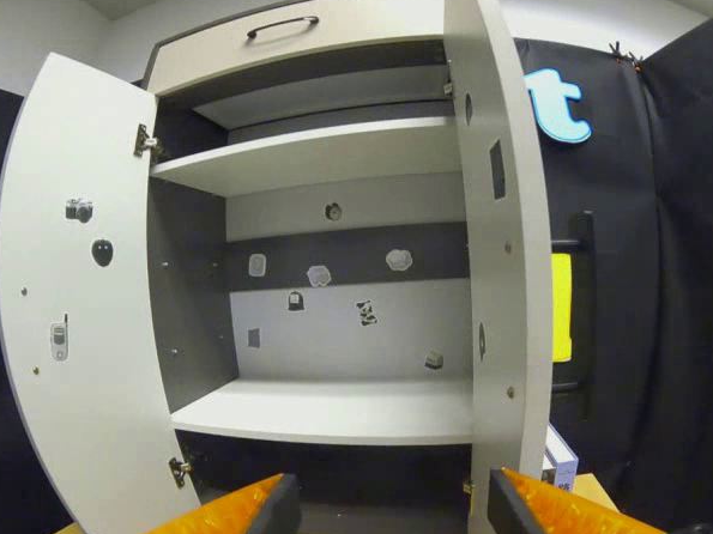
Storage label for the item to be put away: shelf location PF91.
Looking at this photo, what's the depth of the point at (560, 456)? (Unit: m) 0.417
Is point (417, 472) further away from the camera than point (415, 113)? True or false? false
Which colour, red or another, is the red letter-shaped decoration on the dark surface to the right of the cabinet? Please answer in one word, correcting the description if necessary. Blue.
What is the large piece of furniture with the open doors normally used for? It is normally used for storing items on its shelves and behind its doors.
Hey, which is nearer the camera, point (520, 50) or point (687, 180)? point (687, 180)
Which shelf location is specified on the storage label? The specified shelf location is PF91.
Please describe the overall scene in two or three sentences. An open cabinet with pale doors and shelves stands in front of the camera, with several small pictures attached to its back panel and doors. Dark material covers the area to the right, where a letter-shaped decoration and a bright yellow item can be seen. Two orange gripper fingers extend into view at the bottom.
